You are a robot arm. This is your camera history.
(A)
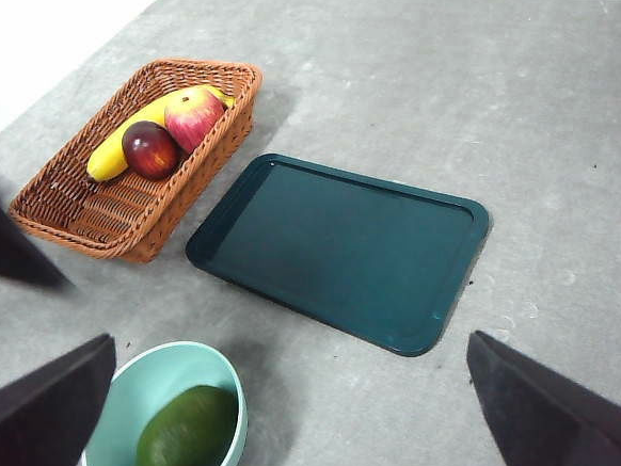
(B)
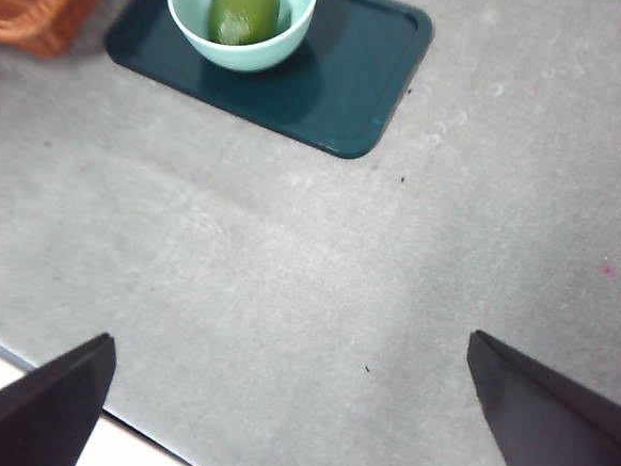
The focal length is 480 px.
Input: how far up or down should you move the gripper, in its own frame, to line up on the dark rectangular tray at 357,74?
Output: Nudge it 5 centimeters up.
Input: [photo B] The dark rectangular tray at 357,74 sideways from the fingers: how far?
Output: I'd say 6 centimeters to the right.
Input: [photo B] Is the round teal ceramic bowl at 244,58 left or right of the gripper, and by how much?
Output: 4 centimeters to the left, approximately.
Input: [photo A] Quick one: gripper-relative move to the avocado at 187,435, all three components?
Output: Approximately 7 centimeters to the left, 18 centimeters down and 16 centimeters forward.
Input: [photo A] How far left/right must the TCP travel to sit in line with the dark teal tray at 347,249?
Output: Close to 5 centimeters to the right.
